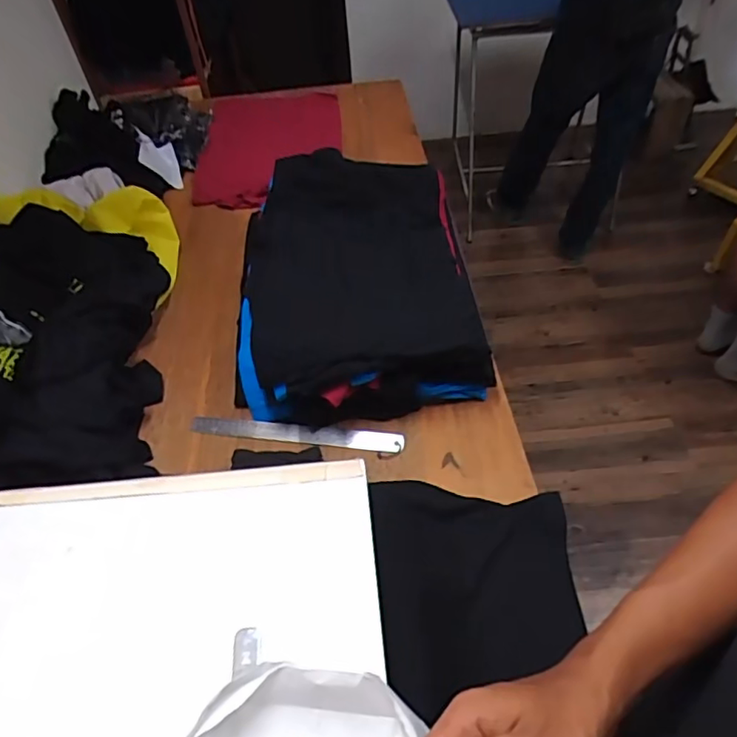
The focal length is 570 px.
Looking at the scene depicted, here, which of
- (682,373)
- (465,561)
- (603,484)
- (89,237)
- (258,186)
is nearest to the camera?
(465,561)

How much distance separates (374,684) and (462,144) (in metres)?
2.58

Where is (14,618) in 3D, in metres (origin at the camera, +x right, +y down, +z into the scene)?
(-0.329, 0.233, 0.534)

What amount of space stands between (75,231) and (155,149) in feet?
1.20

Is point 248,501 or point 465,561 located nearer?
point 248,501

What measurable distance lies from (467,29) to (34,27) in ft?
4.24

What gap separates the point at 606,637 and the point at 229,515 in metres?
0.38

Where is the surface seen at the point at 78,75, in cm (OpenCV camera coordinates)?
(-74.3, -75.1, 146.9)

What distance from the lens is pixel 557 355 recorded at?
1.98 metres

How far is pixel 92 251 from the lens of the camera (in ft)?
3.42

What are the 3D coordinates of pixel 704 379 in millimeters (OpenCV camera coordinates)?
(1103, 35, 1883)

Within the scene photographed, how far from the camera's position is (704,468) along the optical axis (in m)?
1.67

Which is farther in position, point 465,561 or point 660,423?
point 660,423

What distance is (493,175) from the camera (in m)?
2.69

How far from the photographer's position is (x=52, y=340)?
0.89 meters

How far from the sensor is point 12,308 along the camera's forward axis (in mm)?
895

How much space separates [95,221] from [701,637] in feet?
3.71

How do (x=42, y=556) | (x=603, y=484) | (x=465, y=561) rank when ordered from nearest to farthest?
(x=42, y=556), (x=465, y=561), (x=603, y=484)

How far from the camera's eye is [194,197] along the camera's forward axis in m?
1.28

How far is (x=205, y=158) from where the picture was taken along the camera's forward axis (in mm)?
1354

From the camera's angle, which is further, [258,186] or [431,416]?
[258,186]

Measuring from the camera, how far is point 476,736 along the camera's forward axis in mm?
328

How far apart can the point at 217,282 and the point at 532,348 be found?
123.8 cm
